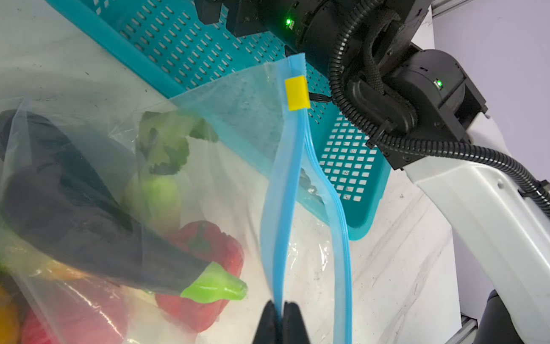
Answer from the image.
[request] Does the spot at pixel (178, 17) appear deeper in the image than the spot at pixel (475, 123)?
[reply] Yep
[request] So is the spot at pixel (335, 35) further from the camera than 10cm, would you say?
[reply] Yep
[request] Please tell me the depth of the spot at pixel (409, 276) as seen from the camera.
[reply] 54.2cm
